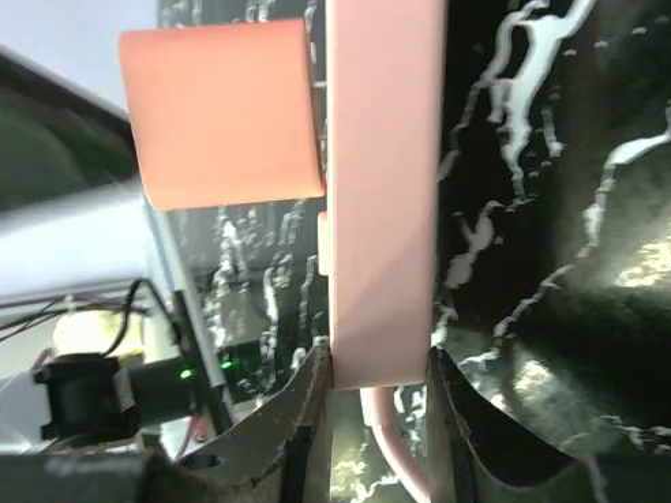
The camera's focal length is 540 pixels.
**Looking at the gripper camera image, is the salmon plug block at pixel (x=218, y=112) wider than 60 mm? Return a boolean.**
false

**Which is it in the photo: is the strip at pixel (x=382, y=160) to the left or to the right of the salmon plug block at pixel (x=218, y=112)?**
right

